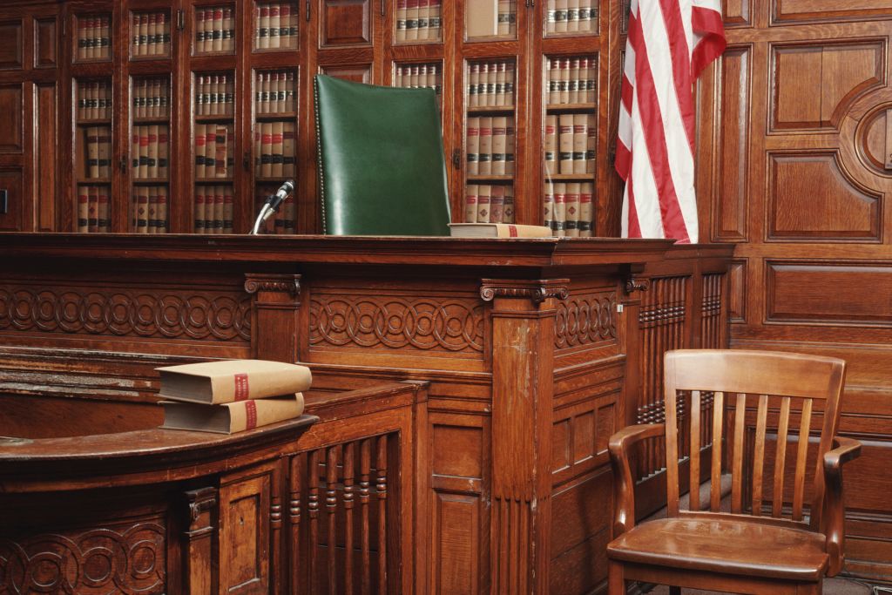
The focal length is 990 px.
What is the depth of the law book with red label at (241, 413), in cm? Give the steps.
Edges: (163, 418), (303, 411)
Real size across the line of sight ≈ 21.7 cm
Size in the image = √((303 - 163)² + (418 - 411)²) = 140 px
Distance = focal length · real size / size in the image = 990 · 21.7 / 140 = 153.4 cm
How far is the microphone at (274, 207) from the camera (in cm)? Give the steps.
Edges: (293, 180), (249, 233)
Real size across the line of sight ≈ 21.9 cm
Size in the image = √((293 - 249)² + (233 - 180)²) = 69 px
Distance = focal length · real size / size in the image = 990 · 21.9 / 69 = 314.2 cm
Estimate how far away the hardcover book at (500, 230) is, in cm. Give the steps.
Edges: (449, 230), (552, 232)
Real size across the line of sight ≈ 26.0 cm
Size in the image = √((552 - 449)² + (232 - 230)²) = 103 px
Distance = focal length · real size / size in the image = 990 · 26.0 / 103 = 249.9 cm
